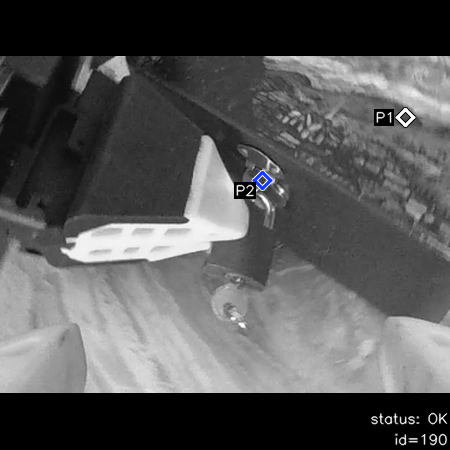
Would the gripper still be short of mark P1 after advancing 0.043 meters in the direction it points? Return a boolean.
True

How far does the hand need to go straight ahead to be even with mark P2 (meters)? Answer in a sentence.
In the pointing direction, the distance still to close between the jaws and mark P2 is 0.101 meters.

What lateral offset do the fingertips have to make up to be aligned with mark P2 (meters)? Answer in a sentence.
The side-to-side move that centers the gripper on mark P2 is 0.014 meters to the right.

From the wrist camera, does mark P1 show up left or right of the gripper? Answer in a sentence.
To grasp mark P1, the jaws have to slide right.

